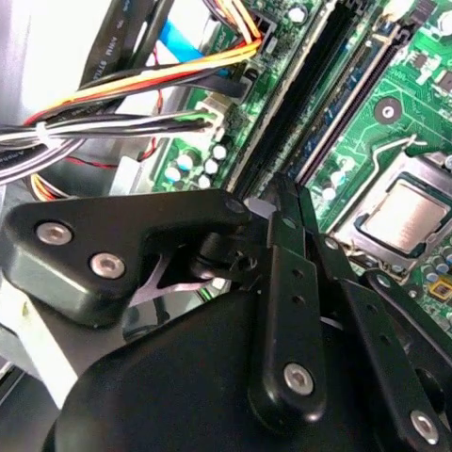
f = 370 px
Length of the straight line joining the motherboard @ (420, 138) and the processor socket @ (418, 201)?
A. 16 mm B. 30 mm
B

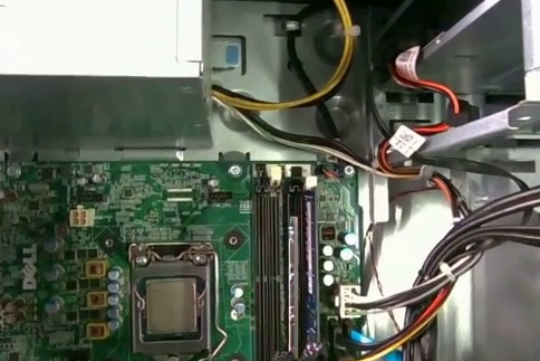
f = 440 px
Length of the straight line joining the CPU socket @ (173, 281) and the motherboard @ (138, 290)?
A. 21 mm B. 10 mm
A

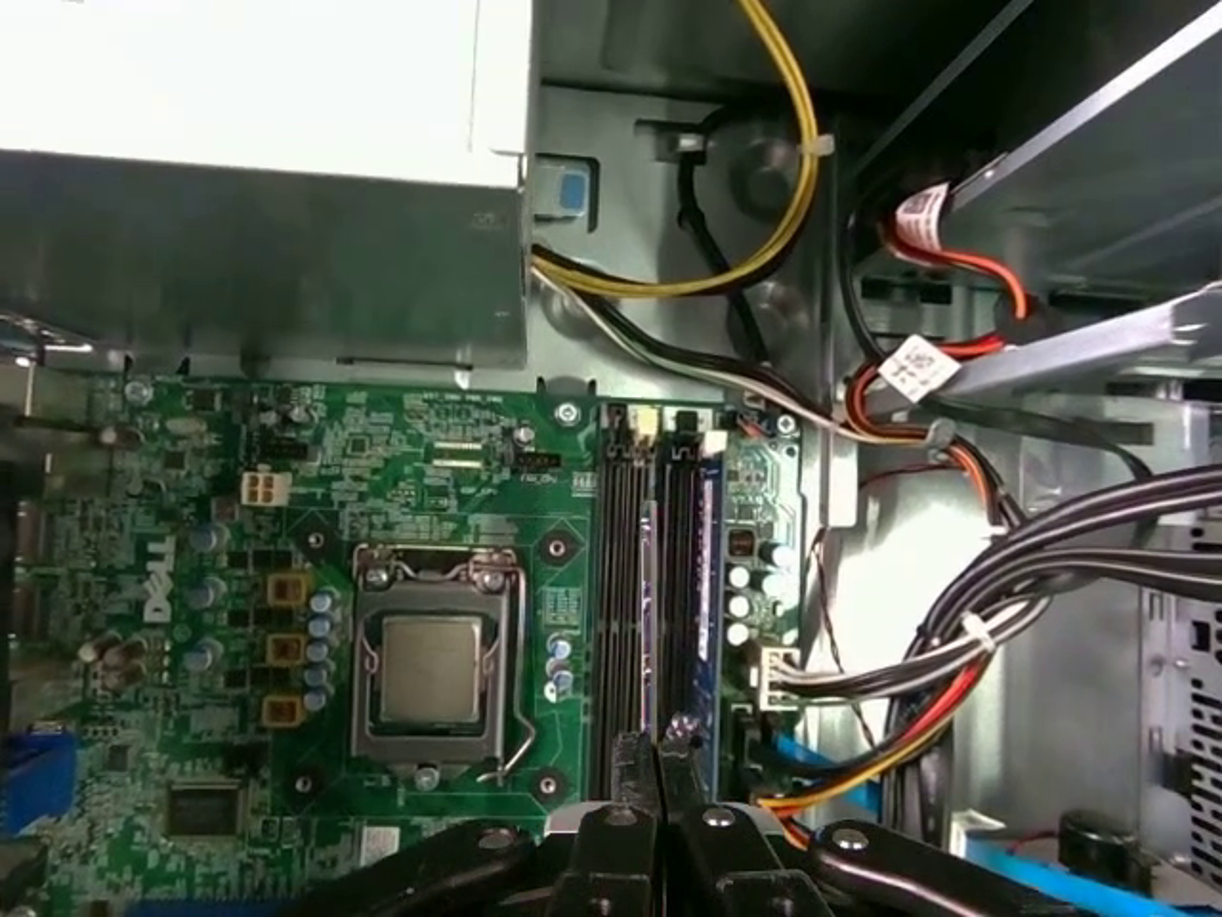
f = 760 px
Length of the straight line joining the motherboard @ (363, 619) and the CPU socket @ (434, 660)?
A. 2 mm B. 5 mm C. 11 mm D. 25 mm
D

